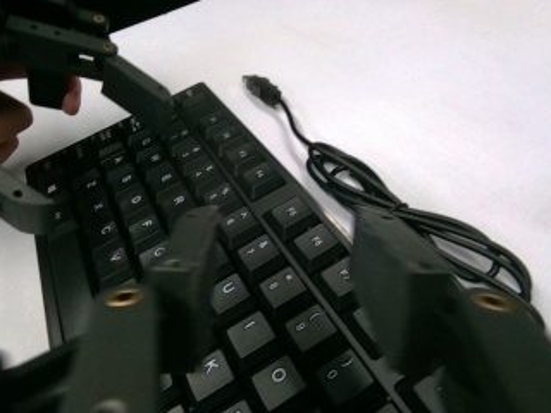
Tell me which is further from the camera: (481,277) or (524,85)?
(524,85)

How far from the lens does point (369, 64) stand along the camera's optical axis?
27.4cm

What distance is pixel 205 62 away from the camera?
1.004ft

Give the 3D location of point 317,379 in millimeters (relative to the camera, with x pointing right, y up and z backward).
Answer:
(13, -56, -121)

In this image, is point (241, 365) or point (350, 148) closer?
point (241, 365)

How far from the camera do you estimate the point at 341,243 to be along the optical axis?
0.504 ft

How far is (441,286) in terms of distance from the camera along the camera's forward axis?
7.0 centimetres

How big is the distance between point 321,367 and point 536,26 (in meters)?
0.29

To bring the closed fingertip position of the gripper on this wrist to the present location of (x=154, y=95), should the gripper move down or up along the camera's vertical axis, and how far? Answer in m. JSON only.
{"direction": "up", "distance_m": 0.063}

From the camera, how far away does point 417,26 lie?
0.983 feet

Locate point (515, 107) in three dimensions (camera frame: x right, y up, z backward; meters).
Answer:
(0.139, 0.057, -0.227)

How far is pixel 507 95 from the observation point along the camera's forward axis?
0.23 m

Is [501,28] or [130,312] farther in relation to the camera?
[501,28]

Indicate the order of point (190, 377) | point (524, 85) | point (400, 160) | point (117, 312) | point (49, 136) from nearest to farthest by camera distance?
point (117, 312) < point (190, 377) < point (400, 160) < point (524, 85) < point (49, 136)

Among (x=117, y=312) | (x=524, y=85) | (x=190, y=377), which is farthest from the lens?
(x=524, y=85)

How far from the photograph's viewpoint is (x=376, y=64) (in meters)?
0.27

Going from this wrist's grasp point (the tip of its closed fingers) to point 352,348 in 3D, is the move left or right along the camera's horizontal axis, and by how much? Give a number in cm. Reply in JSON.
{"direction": "right", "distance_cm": 2.5}

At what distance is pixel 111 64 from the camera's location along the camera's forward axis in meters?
0.18

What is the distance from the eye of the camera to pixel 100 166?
0.691 feet

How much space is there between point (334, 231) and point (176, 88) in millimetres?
194

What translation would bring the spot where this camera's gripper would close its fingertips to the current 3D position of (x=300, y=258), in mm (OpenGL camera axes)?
(9, -15, -40)

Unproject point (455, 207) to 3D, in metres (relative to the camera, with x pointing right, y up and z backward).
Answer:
(0.085, 0.000, -0.185)

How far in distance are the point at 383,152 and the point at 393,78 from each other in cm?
7.5

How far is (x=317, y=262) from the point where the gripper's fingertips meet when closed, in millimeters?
43

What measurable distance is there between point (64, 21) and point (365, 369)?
0.22m

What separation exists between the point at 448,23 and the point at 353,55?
0.08 metres

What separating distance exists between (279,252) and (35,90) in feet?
0.51
